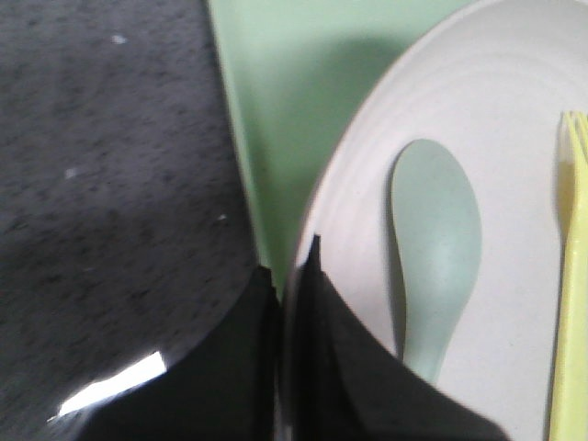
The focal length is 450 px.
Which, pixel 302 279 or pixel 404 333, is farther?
pixel 404 333

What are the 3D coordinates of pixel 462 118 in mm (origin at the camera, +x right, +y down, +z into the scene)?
(69, -33, 187)

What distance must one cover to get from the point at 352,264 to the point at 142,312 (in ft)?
0.290

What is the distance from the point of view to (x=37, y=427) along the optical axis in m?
0.164

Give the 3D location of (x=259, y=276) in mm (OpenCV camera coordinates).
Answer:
(-9, 20, 117)

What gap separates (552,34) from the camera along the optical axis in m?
0.183

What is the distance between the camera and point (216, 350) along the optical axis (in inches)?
3.12

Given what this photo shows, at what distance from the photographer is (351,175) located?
0.162 meters

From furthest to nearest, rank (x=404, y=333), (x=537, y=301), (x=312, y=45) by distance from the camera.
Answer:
1. (x=312, y=45)
2. (x=537, y=301)
3. (x=404, y=333)

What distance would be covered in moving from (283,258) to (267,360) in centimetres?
11.6

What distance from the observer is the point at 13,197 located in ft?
0.558

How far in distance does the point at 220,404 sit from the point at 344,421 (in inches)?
0.68

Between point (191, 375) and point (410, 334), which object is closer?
point (191, 375)

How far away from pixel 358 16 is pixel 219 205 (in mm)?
133

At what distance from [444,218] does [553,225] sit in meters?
0.064

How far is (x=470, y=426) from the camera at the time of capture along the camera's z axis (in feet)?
0.198

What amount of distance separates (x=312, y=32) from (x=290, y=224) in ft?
0.335

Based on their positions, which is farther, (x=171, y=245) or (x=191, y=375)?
(x=171, y=245)

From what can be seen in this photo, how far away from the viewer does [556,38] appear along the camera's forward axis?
185 millimetres

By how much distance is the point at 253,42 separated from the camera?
0.723ft

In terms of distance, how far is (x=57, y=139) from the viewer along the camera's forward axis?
0.179 meters

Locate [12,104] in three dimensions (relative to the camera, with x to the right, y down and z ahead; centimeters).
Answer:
(-10.8, -3.7, 17.4)

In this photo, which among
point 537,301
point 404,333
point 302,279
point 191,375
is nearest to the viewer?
point 191,375
